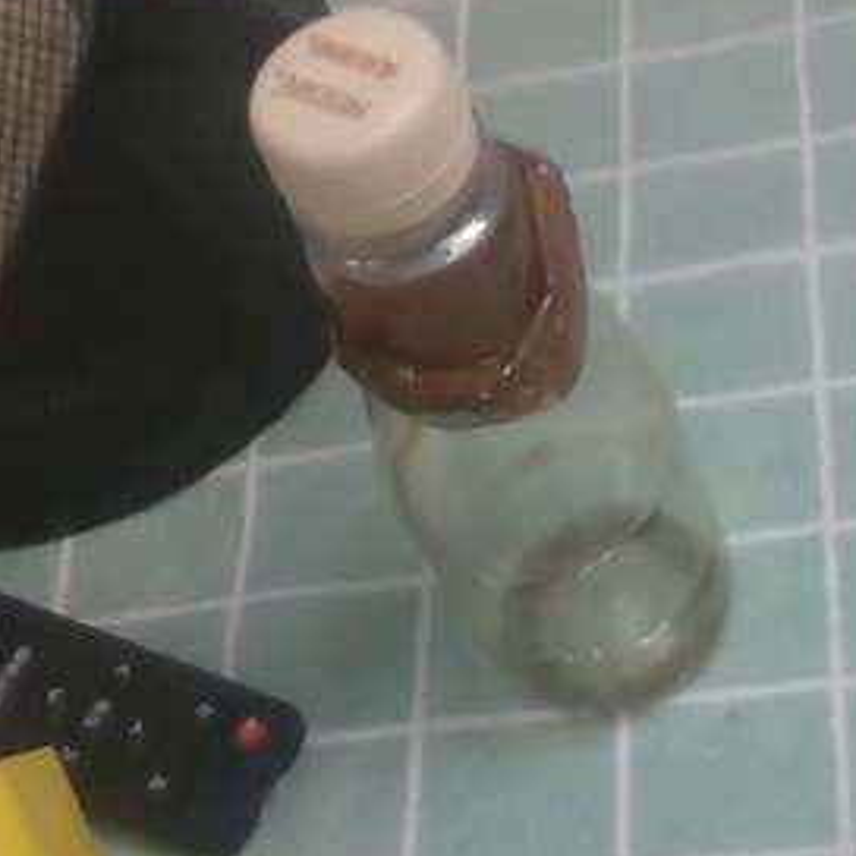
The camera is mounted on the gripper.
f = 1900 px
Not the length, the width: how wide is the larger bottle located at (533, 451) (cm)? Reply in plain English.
It's about 4.6 cm across.

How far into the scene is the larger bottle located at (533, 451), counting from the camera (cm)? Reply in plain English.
Roughly 34.2 cm.

